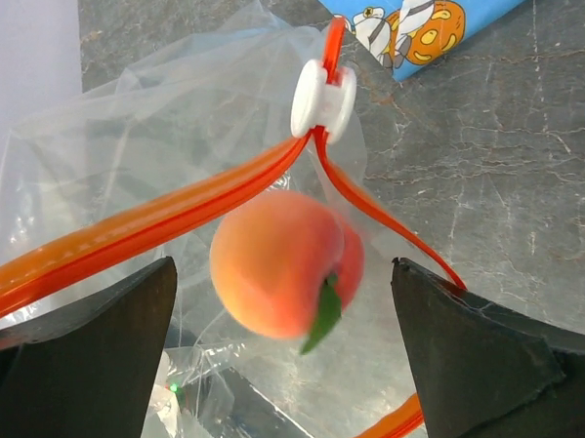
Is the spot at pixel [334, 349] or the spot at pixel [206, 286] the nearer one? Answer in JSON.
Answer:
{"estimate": "spot at pixel [334, 349]"}
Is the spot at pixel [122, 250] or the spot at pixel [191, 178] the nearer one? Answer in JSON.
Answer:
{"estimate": "spot at pixel [122, 250]"}
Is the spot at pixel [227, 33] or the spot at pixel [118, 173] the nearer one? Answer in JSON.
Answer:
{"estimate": "spot at pixel [227, 33]"}
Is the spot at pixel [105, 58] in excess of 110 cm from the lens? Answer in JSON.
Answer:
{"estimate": false}
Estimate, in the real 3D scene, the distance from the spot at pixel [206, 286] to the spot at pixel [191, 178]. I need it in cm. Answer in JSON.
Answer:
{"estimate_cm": 11.5}
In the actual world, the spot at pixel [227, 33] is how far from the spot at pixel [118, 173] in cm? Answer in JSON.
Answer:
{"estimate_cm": 22.2}
